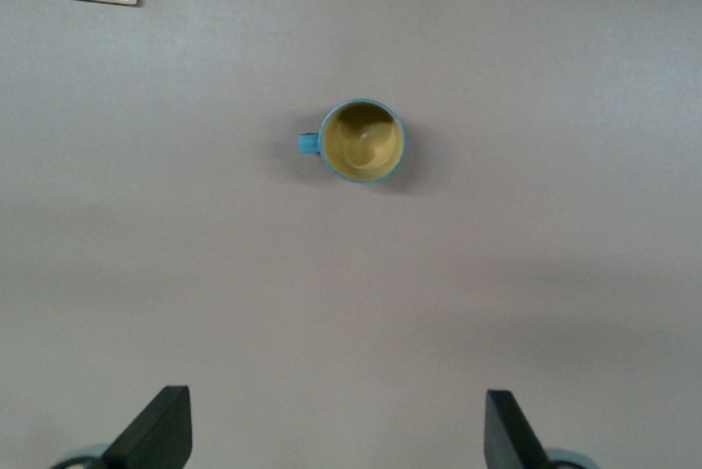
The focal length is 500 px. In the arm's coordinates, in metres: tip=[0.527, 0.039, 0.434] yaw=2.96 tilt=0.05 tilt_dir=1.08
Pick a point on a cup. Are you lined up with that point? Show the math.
Cup: pixel (360, 140)
Where the gripper would land: (368, 207)
Gap right in the image ≈ -0.008 m
Gap up in the image ≈ 0.078 m
Image right, in the arm's axes = (cos(yaw), sin(yaw)) = (cos(2.96), sin(2.96)) = (-0.984, 0.181)
Image up, in the arm's axes = (-sin(yaw), cos(yaw)) = (-0.181, -0.984)
Move = gap right × image right + gap up × image up = -0.008 × (-0.984, 0.181) + 0.078 × (-0.181, -0.984) = (-0.006, -0.078) m
Target = tip + move = (0.527, 0.039) + (-0.006, -0.078) = (0.521, -0.039) m
Distance to move = √((-0.006)² + (-0.078)²) = 0.078 m
Lined up (within 0.02 m)? 0.078 ≥ 0.02, so no
